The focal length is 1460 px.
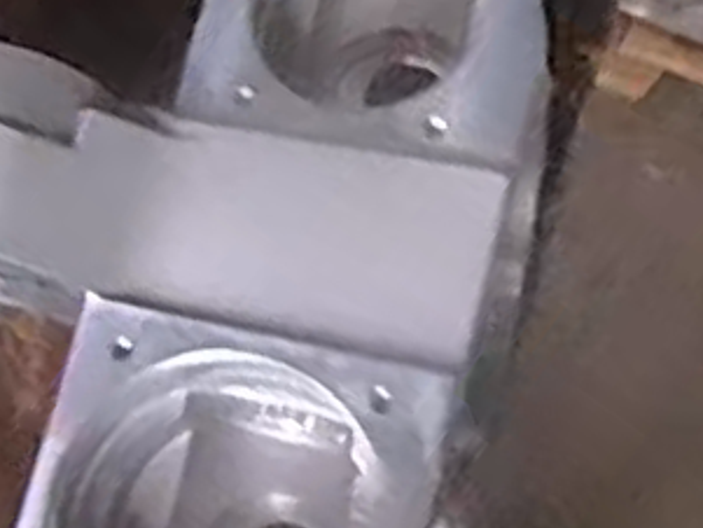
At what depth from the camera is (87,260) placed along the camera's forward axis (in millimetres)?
708

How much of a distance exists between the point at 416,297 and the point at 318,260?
51 millimetres

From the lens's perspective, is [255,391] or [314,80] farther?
[314,80]

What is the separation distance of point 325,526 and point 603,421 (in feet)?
2.42

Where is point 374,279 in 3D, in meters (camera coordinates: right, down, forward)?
(0.011, 0.007, 0.712)

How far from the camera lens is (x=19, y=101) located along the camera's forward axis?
0.71 meters

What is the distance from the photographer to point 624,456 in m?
1.49

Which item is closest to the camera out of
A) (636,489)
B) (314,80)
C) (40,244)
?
(40,244)

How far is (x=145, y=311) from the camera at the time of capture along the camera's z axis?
70.3cm

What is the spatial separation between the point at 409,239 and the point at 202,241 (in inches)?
4.02

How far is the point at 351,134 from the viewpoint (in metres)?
0.73

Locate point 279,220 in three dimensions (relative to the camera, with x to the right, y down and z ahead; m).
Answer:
(-0.036, -0.021, 0.721)

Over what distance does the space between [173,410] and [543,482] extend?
79.2 centimetres

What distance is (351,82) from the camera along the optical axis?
2.729 feet

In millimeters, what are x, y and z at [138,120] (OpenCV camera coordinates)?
(-106, -72, 727)

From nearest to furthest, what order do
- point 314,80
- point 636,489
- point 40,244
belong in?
point 40,244, point 314,80, point 636,489

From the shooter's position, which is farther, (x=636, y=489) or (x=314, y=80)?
(x=636, y=489)

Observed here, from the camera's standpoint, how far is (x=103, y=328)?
698mm

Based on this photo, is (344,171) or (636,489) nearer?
(344,171)

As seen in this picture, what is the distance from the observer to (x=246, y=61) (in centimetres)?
74.5

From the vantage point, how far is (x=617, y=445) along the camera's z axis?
1.49 m

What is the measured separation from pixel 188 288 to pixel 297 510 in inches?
6.21
